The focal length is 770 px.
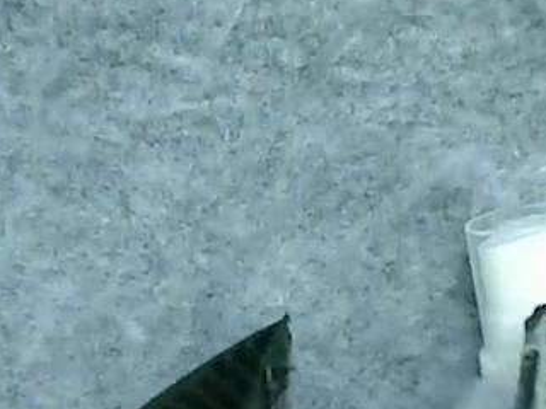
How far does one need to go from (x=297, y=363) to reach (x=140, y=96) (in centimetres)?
5.9

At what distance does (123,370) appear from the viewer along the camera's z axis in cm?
15.3

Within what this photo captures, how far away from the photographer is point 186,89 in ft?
0.46

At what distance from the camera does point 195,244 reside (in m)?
0.15

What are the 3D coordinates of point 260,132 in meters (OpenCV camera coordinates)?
(-0.002, -0.013, 0.140)

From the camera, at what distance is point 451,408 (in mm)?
149

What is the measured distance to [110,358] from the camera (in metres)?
0.15

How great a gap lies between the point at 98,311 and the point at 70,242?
0.01 m

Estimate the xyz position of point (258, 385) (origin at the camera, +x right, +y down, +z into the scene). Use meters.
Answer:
(-0.002, 0.028, 0.118)

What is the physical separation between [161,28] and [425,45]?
46mm

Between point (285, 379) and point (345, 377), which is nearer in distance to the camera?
point (285, 379)

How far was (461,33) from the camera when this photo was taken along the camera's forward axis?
5.24 inches

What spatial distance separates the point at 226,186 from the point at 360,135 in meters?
0.03

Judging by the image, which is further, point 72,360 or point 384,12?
point 72,360

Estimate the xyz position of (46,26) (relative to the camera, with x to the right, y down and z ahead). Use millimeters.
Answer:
(-40, -31, 140)

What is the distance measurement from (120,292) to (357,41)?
0.07 meters

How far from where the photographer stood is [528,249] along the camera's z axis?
127 millimetres

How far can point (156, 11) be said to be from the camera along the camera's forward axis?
0.450 feet

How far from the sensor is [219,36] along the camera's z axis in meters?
0.14

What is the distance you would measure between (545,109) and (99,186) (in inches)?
3.23
